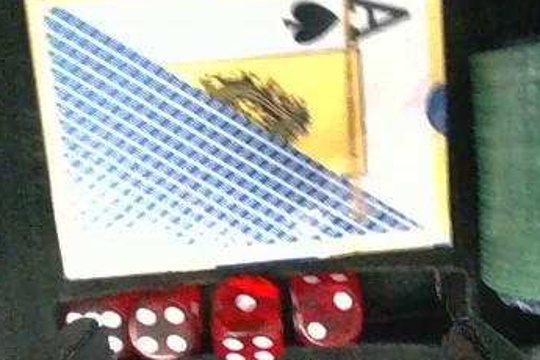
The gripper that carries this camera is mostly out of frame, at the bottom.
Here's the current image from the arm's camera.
Input: How far does the hand have to reach forward to get level with the red die near column 248, row 335?
A) 7 cm B) 4 cm C) 14 cm
Output: B
Input: Check whether the end effector's approach axis comes within 1.7 cm of the red die near column 248, row 335.
A) Yes B) No
Output: B
